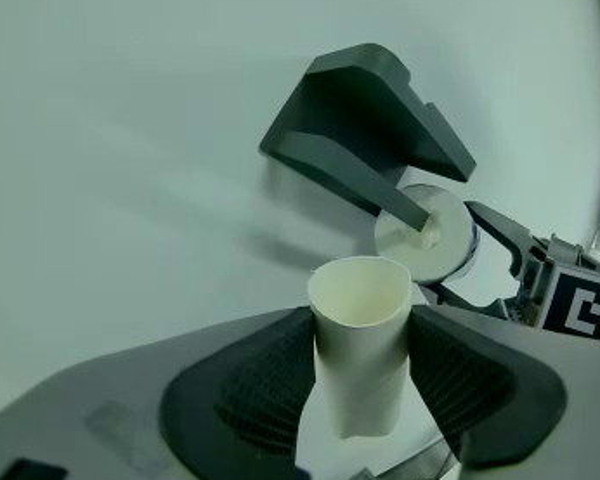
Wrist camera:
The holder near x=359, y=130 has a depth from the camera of 24.3 centimeters.
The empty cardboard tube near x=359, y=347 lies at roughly 10.6 centimeters from the camera.
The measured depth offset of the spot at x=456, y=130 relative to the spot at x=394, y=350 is 19.3 centimeters.
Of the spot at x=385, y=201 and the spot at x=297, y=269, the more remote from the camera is the spot at x=297, y=269.
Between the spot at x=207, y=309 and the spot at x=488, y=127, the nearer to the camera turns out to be the spot at x=207, y=309.
